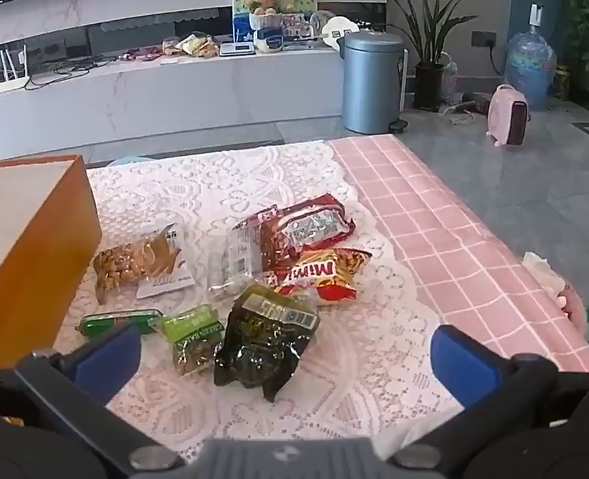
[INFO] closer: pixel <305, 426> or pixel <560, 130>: pixel <305, 426>
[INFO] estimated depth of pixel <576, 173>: 1.55 m
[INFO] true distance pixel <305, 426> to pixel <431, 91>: 1.98 m
